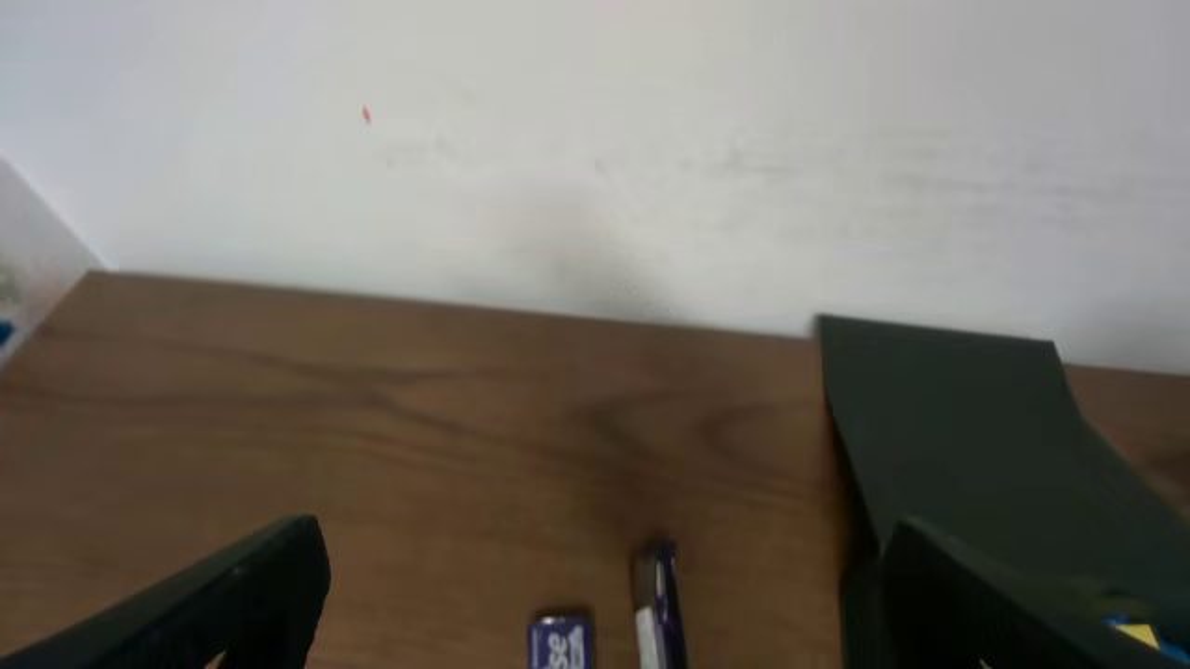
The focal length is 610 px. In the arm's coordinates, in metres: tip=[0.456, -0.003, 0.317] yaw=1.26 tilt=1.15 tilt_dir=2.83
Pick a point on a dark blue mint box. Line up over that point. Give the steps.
Dark blue mint box: at (560, 632)
Spot straight below the gripper: below the picture
Error right in the picture ~ -0.020 m
Error up in the picture ~ 0.057 m
Picture right, in the arm's axes = (cos(yaw), sin(yaw)) = (cos(1.26), sin(1.26)) = (0.306, 0.952)
Picture up, in the arm's axes = (-sin(yaw), cos(yaw)) = (-0.952, 0.306)
Move = error right * picture right + error up * picture up = -0.020 * (0.306, 0.952) + 0.057 * (-0.952, 0.306) = (-0.060, -0.002) m
New position = tip + move = (0.456, -0.003) + (-0.060, -0.002) = (0.396, -0.005) m
Length of the move = sqrt((-0.060)**2 + (-0.002)**2) = 0.060 m
Lined up to begin with (within 0.02 m)? 0.060 >= 0.02, so no
